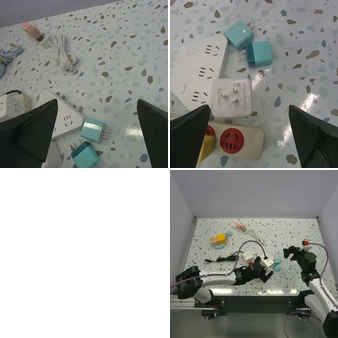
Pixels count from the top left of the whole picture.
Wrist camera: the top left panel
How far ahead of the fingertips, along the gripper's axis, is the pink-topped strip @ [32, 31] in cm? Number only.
34.0

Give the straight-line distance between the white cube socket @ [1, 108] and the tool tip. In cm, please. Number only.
27.1

